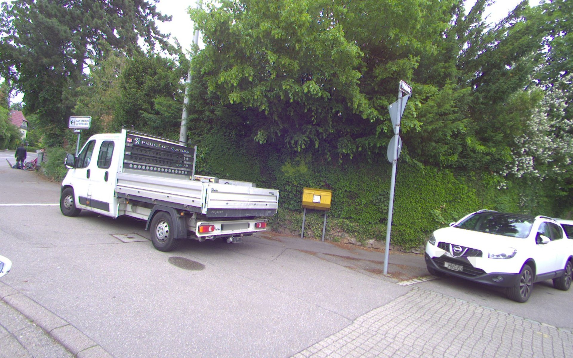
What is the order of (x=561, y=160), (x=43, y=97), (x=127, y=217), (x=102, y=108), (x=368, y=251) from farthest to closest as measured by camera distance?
(x=43, y=97)
(x=102, y=108)
(x=561, y=160)
(x=368, y=251)
(x=127, y=217)

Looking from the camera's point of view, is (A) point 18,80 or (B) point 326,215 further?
(A) point 18,80

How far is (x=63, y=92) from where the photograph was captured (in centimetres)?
1745

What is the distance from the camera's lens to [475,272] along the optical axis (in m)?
5.56

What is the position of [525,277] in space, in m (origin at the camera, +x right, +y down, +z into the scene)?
(4.37, 1.59, 5.40)

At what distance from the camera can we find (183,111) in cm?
1005

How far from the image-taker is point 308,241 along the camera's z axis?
345 inches

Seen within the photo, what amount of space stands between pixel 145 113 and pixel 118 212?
5.18 m

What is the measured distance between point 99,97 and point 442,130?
547 inches

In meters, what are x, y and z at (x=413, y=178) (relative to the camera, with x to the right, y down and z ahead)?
(3.77, -0.24, 8.83)

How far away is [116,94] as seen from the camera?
1297cm

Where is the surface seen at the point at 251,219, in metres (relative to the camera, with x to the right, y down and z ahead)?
(-0.79, 0.67, 6.39)

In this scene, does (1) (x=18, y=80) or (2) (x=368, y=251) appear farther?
(1) (x=18, y=80)

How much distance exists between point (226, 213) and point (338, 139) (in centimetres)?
464

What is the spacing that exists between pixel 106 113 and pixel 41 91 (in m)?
8.06

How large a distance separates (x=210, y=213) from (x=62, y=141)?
16.4m

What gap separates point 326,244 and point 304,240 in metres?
0.65

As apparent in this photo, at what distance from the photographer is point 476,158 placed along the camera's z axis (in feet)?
29.3

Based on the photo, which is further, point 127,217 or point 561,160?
point 561,160

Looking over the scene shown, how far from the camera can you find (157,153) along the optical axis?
23.7ft

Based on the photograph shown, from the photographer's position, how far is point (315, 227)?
357 inches

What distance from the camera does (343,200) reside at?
891 cm

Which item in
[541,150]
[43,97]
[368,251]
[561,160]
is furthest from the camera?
[43,97]
